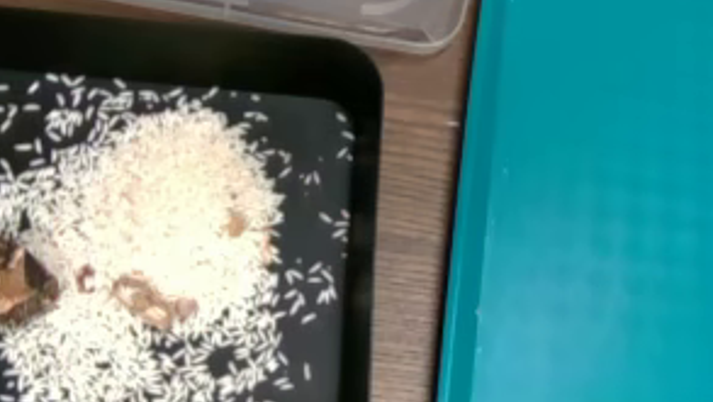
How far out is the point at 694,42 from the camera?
0.410 m

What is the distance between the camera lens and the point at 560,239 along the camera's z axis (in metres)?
0.367

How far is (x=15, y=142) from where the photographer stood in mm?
365

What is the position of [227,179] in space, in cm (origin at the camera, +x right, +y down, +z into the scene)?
(-5.7, -1.0, 36.3)

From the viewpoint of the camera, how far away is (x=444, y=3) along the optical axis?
0.395 meters

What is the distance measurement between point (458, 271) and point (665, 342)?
10.3 cm

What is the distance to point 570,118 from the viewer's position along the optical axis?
39.0 centimetres

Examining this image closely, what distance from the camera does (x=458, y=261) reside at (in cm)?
35.1

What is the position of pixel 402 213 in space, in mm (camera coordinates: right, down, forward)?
(22, 6, 370)

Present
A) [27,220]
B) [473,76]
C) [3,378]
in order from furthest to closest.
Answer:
1. [473,76]
2. [27,220]
3. [3,378]

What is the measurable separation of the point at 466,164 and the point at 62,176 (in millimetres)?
179

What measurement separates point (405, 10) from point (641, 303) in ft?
0.603

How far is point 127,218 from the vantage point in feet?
1.158

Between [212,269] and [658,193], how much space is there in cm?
21.5

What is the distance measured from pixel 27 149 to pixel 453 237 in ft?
0.634

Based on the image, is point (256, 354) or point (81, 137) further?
point (81, 137)

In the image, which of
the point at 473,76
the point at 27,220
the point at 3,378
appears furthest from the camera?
the point at 473,76

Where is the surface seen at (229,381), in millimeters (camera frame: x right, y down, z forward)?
(-51, 75, 337)

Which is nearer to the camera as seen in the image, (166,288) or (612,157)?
(166,288)

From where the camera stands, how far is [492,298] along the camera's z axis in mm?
356

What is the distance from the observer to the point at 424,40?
39.3 centimetres

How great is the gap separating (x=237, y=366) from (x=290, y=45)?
0.140m

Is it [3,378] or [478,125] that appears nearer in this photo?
[3,378]
